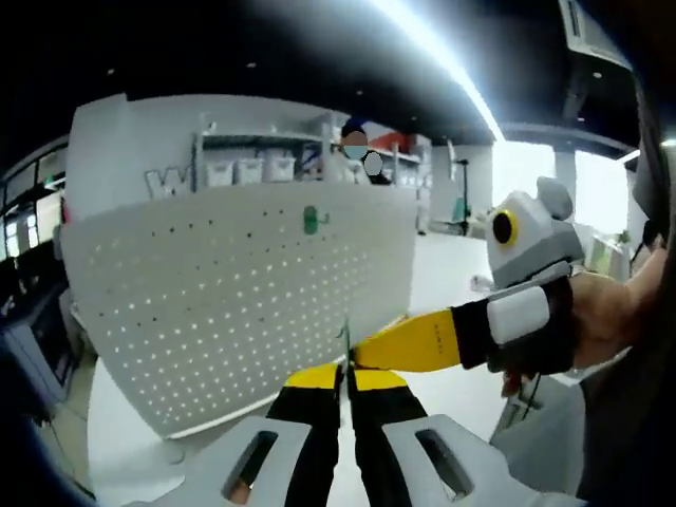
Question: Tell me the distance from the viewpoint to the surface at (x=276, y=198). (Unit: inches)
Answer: About 11.8 in

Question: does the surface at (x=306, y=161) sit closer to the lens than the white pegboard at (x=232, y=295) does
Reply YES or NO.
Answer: NO

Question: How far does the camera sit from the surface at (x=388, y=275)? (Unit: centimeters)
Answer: About 53.5 cm

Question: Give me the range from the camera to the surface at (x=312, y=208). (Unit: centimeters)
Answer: About 34.5 cm

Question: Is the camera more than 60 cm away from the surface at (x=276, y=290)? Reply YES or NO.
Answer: NO

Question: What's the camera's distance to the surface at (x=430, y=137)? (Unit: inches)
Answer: About 173.5 in

